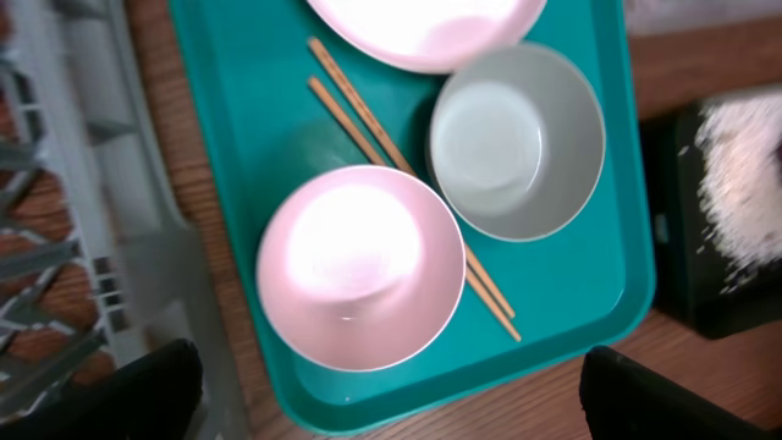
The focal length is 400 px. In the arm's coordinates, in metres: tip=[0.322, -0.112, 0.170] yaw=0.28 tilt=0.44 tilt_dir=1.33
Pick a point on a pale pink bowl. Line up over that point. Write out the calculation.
Pale pink bowl: pixel (361, 269)
Spot straight below the gripper: (330, 252)
Offset right in the image: about 0.020 m
Offset up in the image: about -0.012 m
Image right, in the arm's axes = (cos(yaw), sin(yaw)) = (cos(0.28), sin(0.28)) = (0.961, 0.276)
Image up, in the arm's axes = (-sin(yaw), cos(yaw)) = (-0.276, 0.961)
Move = offset right * image right + offset up * image up = 0.020 * (0.961, 0.276) + (-0.012) * (-0.276, 0.961) = (0.023, -0.006) m
New position = tip + move = (0.322, -0.112) + (0.023, -0.006) = (0.345, -0.118) m
Length of the move = sqrt(0.023^2 + (-0.006)^2) = 0.024 m
Lined up before the move (within 0.02 m)? 0.024 >= 0.02, so no
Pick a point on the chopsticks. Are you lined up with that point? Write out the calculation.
Chopsticks: pixel (376, 127)
Spot straight below the gripper: (330, 252)
Offset right in the image: about 0.030 m
Offset up in the image: about 0.083 m
Image right, in the arm's axes = (cos(yaw), sin(yaw)) = (cos(0.28), sin(0.28)) = (0.961, 0.276)
Image up, in the arm's axes = (-sin(yaw), cos(yaw)) = (-0.276, 0.961)
Move = offset right * image right + offset up * image up = 0.030 * (0.961, 0.276) + 0.083 * (-0.276, 0.961) = (0.006, 0.088) m
New position = tip + move = (0.322, -0.112) + (0.006, 0.088) = (0.328, -0.024) m
Length of the move = sqrt(0.006^2 + 0.088^2) = 0.088 m
Lined up (within 0.02 m)? 0.088 >= 0.02, so no
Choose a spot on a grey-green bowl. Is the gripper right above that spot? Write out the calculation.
Grey-green bowl: pixel (519, 139)
Spot straight below the gripper: (330, 252)
Offset right in the image: about 0.134 m
Offset up in the image: about 0.078 m
Image right, in the arm's axes = (cos(yaw), sin(yaw)) = (cos(0.28), sin(0.28)) = (0.961, 0.276)
Image up, in the arm's axes = (-sin(yaw), cos(yaw)) = (-0.276, 0.961)
Move = offset right * image right + offset up * image up = 0.134 * (0.961, 0.276) + 0.078 * (-0.276, 0.961) = (0.107, 0.112) m
New position = tip + move = (0.322, -0.112) + (0.107, 0.112) = (0.429, 0.000) m
Length of the move = sqrt(0.107^2 + 0.112^2) = 0.155 m
Lined up (within 0.02 m)? 0.155 >= 0.02, so no
